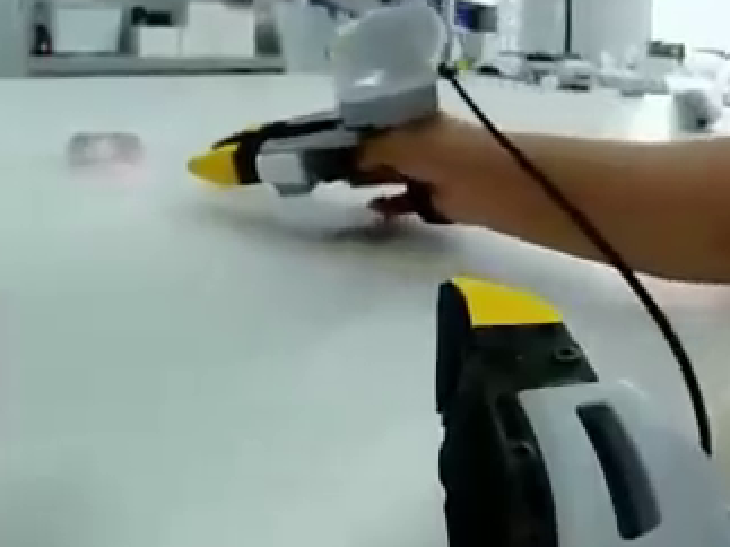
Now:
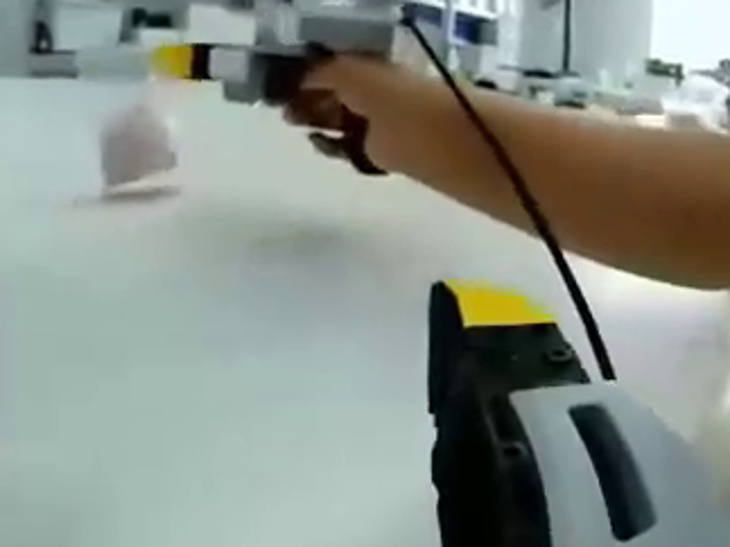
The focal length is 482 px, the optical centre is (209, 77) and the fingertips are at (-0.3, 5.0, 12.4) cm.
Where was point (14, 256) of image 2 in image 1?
[12, 258]
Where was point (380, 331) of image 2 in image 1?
[388, 328]
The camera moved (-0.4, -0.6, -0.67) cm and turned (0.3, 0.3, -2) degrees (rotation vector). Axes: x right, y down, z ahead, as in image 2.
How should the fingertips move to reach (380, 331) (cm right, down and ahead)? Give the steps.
Same point in image 1: (388, 328)
Lens distortion: too large to triangulate
Depth: about 21.1 cm
Right of the camera: about 8.8 cm
Down from the camera: about 13.0 cm
Offset = (right, down, depth) - fingertips = (8.8, 13.0, 21.1) - (-0.3, 5.0, 12.4) = (9.1, 8.0, 8.7) cm
Would closing now pinch that exact spot? no
